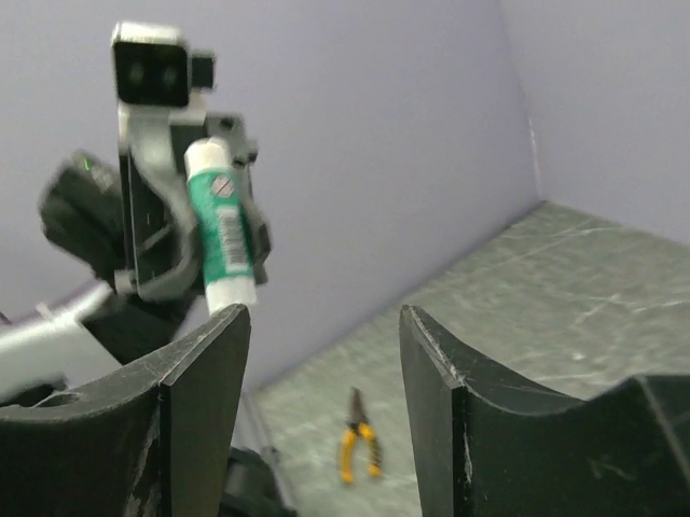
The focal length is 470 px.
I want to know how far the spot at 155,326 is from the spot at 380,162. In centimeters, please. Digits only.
55.1
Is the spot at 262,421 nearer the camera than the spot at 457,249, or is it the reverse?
spot at 262,421
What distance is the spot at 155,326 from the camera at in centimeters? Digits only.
35.9
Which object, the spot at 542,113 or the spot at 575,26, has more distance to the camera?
spot at 542,113
